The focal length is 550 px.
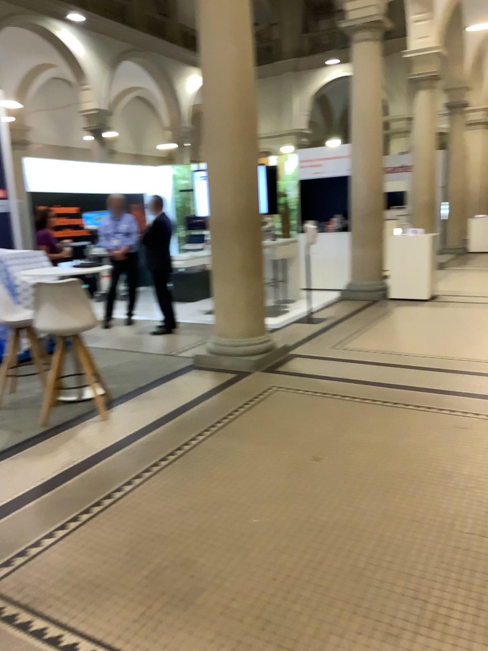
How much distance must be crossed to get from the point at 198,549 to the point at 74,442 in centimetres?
157

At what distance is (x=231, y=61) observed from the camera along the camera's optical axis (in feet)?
15.8

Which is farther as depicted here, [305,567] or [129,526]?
[129,526]

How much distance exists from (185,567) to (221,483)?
725 mm

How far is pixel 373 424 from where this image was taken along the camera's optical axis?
3727mm

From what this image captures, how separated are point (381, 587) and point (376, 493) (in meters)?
0.73

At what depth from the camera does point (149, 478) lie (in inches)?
123

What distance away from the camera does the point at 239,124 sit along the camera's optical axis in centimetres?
495

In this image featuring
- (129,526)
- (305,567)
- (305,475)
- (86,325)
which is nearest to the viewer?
(305,567)

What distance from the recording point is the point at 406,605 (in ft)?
6.71

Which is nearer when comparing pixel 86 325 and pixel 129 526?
pixel 129 526

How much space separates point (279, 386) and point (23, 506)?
7.52ft

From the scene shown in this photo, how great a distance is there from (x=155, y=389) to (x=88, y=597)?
8.50 feet

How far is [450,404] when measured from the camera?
4.01m

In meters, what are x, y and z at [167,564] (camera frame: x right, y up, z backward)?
(-0.32, -1.06, -2.35)

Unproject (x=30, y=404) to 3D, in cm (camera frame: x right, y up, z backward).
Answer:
(-176, -71, -453)

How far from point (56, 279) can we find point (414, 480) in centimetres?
287

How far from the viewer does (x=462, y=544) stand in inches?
94.3

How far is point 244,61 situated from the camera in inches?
191

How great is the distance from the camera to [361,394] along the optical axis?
14.1 feet

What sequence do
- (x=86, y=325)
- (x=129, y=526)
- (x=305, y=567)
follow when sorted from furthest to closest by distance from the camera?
(x=86, y=325), (x=129, y=526), (x=305, y=567)

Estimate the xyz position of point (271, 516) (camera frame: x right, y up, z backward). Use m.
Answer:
(0.14, -0.98, -2.69)

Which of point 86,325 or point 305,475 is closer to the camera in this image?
point 305,475
